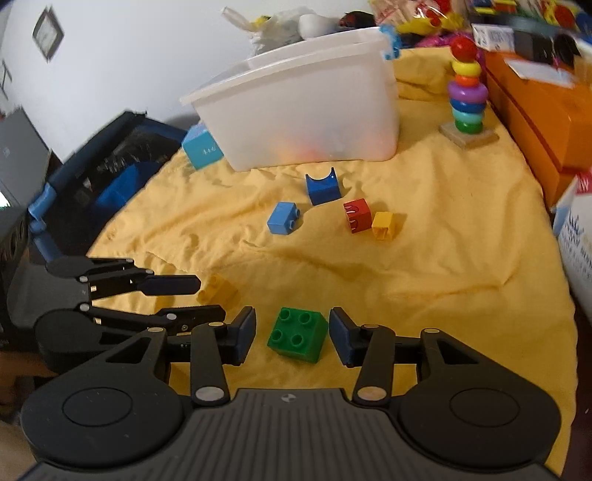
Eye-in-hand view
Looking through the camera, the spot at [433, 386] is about 2.2 in away.
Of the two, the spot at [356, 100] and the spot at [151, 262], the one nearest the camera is the spot at [356, 100].
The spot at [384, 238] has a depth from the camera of 8.7 in.
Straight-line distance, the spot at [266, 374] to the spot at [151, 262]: 8.9 in.
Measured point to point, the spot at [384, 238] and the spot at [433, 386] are 6.9 in apart.
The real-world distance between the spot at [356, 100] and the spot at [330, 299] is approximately 7.8 in.
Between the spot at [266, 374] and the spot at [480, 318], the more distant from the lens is the spot at [266, 374].
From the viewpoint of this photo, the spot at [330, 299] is 7.9 in away.
